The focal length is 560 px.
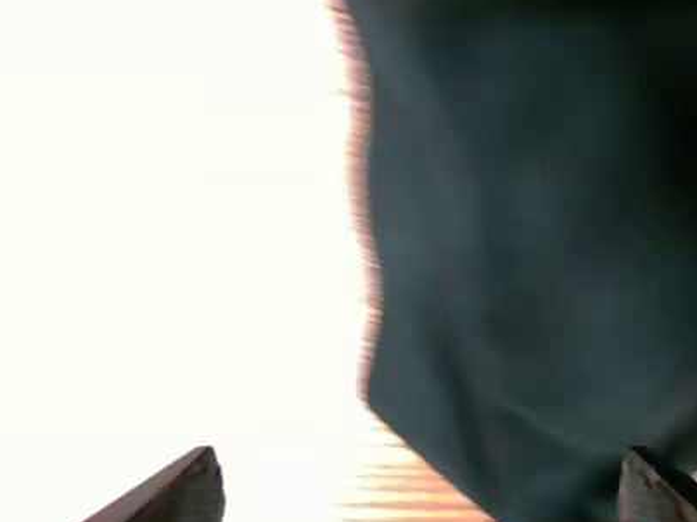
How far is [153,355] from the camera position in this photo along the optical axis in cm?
20.3

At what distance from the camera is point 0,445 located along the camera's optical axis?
229mm

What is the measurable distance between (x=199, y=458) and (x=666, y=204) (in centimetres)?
13.6

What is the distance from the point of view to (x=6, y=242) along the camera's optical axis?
19.3 centimetres

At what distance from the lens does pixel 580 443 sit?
180 mm

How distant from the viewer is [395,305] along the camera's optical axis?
180 millimetres

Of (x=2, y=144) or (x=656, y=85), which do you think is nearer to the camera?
(x=656, y=85)

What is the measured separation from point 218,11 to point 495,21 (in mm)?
73

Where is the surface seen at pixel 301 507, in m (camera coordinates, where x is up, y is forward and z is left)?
(-0.098, 0.225, 0.018)

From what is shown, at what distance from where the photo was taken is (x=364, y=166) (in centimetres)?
16.6

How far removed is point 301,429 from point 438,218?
9.8 cm

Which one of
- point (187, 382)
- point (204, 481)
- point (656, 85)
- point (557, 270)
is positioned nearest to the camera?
point (204, 481)

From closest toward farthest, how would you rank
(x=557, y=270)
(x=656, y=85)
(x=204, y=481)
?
(x=204, y=481)
(x=656, y=85)
(x=557, y=270)

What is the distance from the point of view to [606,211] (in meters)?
0.152

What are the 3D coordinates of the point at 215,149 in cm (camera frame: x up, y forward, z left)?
(3.2, 17.1, 3.8)

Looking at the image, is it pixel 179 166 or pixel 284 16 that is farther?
pixel 179 166

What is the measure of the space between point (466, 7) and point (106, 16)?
0.312ft

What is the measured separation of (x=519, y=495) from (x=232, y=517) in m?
0.116

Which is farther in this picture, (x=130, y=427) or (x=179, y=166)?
(x=130, y=427)

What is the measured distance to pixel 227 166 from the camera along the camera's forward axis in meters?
0.172

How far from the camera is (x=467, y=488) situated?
203mm

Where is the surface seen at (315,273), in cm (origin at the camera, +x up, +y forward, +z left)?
(-0.4, 18.2, 1.0)

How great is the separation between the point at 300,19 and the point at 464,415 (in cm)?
13.2
